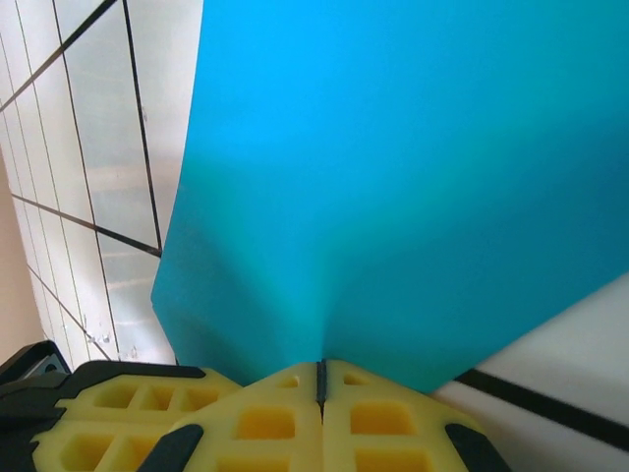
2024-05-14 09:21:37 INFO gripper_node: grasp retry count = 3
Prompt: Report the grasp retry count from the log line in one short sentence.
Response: The grasp retry count is 3.

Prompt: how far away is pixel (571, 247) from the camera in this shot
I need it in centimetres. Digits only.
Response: 5.1

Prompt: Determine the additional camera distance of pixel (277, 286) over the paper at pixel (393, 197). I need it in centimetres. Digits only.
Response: 3.3

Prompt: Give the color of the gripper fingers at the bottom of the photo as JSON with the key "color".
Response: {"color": "yellow"}

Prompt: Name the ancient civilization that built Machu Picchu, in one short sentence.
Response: Machu Picchu was built by the Inca.

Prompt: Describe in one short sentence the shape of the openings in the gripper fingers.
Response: The openings are mostly rounded rectangles, with smaller triangular ones near the tips.

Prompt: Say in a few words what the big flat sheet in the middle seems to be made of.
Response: Paper or thin card

